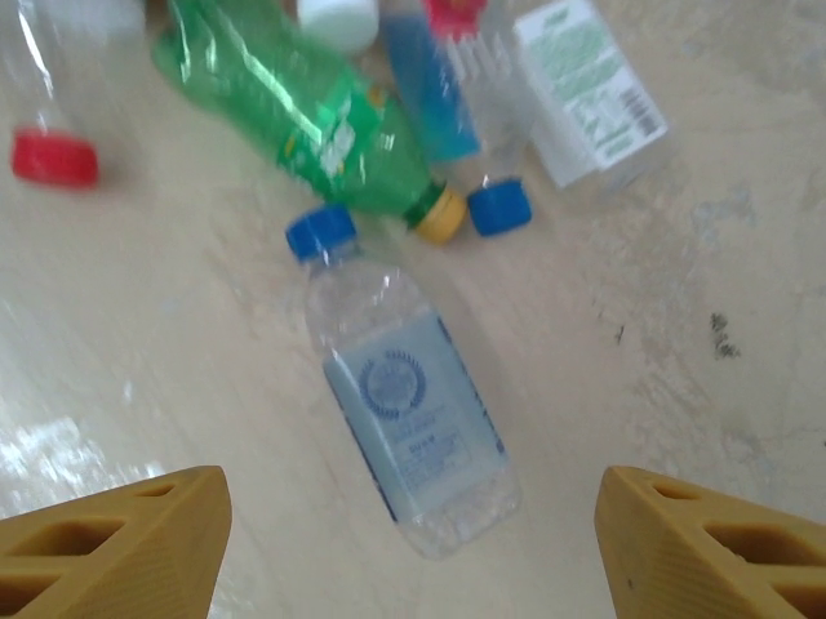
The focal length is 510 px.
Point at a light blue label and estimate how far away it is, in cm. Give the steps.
Location: (429, 441)
Opposite edges: (379, 337), (454, 495)
Size in pixels = √((454 − 379)² + (495 − 337)²) = 175 px
Real size ≈ 7.4 cm
Depth = focal length × real size / size in pixels = 510 × 7.4 / 175 = 21.6 cm
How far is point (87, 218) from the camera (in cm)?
24.8
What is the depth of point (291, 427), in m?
0.255
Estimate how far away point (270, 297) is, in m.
0.262
